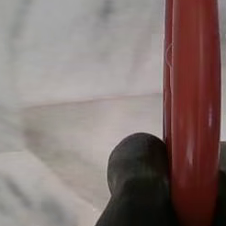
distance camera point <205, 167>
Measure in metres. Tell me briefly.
Somewhere near 0.063 m.
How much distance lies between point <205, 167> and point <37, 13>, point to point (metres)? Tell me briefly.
Roughly 0.703 m in a straight line.
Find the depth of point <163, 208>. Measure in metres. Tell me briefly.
Estimated at 0.064 m.
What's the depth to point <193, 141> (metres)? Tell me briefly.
Maybe 0.062 m.
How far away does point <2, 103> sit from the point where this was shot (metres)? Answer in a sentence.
It's about 0.790 m away.
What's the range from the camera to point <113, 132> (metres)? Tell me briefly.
0.692 m.
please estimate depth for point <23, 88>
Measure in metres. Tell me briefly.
Roughly 0.761 m from the viewpoint.
